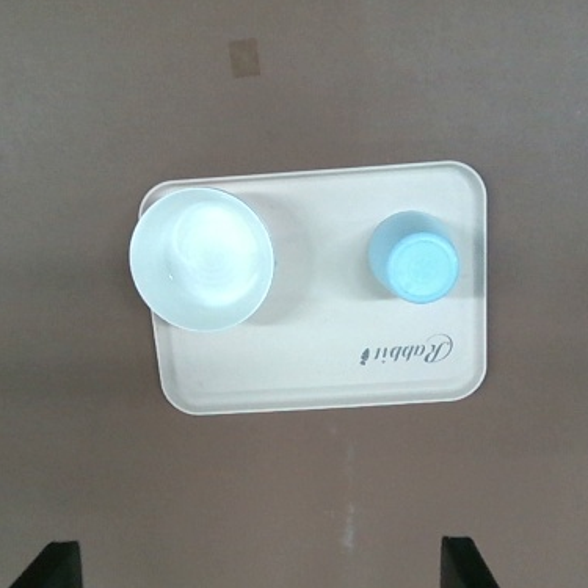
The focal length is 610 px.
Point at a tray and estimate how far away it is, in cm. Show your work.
Location: (331, 341)
Edges: (311, 171), (328, 407)
Apparent size = √((328 − 311)² + (407 − 171)²) = 237 px
True size ≈ 22.1 cm
Depth = focal length × true size ÷ apparent size = 610 × 22.1 ÷ 237 = 56.9 cm
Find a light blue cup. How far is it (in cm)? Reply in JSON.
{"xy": [411, 250], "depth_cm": 43.3}
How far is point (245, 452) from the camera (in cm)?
60.3
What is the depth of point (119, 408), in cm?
59.5
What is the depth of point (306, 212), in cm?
54.3
